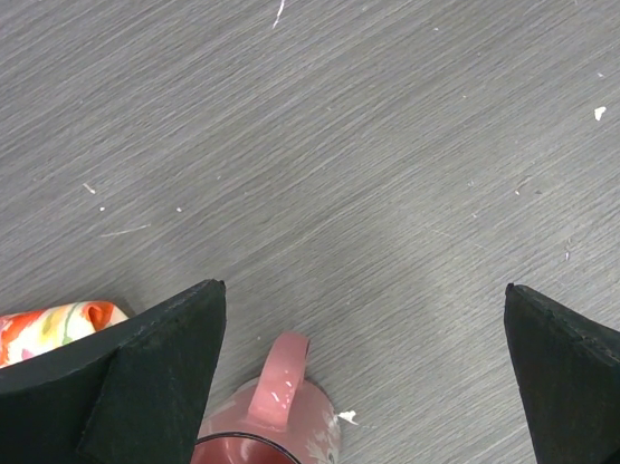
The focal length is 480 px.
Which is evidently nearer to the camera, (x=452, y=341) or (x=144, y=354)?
(x=144, y=354)

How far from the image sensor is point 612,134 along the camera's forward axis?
315 mm

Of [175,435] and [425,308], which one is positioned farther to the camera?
[425,308]

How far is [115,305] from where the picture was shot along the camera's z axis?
1.181 ft

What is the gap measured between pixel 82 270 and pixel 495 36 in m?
0.338

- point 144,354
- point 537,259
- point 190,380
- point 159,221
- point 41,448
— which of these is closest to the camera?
point 41,448

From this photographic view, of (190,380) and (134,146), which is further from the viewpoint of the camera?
(134,146)

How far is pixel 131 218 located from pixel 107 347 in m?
0.280

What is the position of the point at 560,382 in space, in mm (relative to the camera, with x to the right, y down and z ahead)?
(55, 33, 100)

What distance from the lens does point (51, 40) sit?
374mm

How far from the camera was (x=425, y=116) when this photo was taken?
33.4 cm

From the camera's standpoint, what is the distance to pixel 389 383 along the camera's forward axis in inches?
13.02

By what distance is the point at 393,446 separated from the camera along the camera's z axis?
32.9 cm

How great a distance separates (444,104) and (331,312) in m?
0.167

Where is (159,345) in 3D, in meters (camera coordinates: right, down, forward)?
(-0.032, 0.024, 0.107)

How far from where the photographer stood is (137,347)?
9.9 centimetres

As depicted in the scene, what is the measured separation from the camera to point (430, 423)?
1.068ft

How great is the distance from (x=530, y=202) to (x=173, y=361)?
0.282 meters

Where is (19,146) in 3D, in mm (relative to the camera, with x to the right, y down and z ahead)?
(-207, -61, 374)

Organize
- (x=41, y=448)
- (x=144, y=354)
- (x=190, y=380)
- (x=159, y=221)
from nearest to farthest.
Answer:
(x=41, y=448), (x=144, y=354), (x=190, y=380), (x=159, y=221)

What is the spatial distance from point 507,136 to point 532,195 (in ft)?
0.148

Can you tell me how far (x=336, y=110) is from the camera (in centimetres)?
34.3

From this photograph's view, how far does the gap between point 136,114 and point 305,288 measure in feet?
0.571
